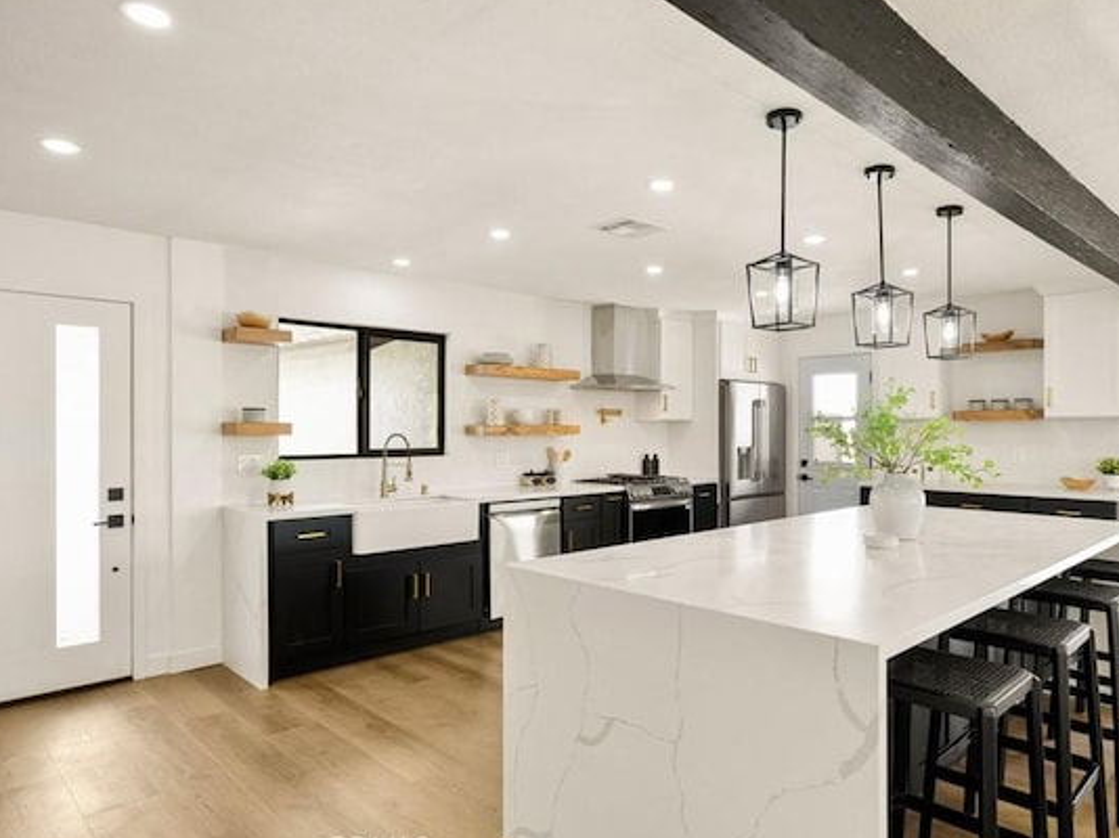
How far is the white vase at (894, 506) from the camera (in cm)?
306.8
